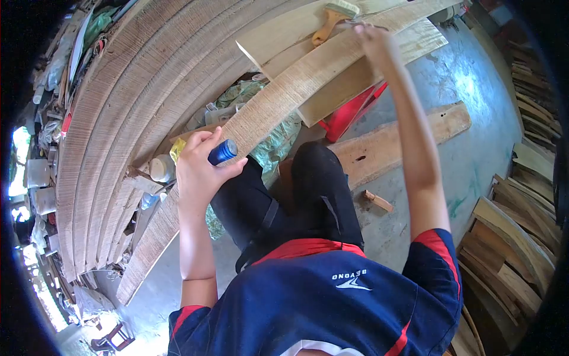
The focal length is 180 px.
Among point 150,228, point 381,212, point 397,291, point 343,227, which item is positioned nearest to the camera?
point 397,291

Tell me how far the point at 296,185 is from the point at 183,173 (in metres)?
0.43

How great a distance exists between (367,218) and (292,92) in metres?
0.71

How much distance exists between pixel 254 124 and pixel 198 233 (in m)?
0.21

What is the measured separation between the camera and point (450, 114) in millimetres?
696

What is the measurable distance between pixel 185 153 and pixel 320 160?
443mm

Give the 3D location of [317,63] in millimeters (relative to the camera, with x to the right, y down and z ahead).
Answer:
(54, -222, 280)

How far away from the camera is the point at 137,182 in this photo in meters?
0.63

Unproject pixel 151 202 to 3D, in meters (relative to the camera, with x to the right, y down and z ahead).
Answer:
(-0.776, 0.106, 0.822)

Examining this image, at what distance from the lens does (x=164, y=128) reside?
625mm

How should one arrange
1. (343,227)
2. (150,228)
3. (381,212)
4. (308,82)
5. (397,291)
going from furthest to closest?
(381,212) → (343,227) → (150,228) → (308,82) → (397,291)

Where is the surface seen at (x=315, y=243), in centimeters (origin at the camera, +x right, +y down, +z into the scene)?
(6.9, 15.0, 43.6)

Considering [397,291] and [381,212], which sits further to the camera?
[381,212]

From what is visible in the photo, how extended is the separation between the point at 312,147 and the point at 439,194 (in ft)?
1.51

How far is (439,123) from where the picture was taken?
0.72m

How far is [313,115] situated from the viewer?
1.026ft

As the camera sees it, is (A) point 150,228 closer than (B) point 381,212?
Yes

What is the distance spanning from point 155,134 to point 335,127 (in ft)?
2.40

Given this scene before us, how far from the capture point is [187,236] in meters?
0.27

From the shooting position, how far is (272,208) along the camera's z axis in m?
0.53

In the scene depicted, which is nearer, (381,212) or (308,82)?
(308,82)

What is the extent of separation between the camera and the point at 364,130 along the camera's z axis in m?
0.81

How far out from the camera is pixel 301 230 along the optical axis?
0.48m
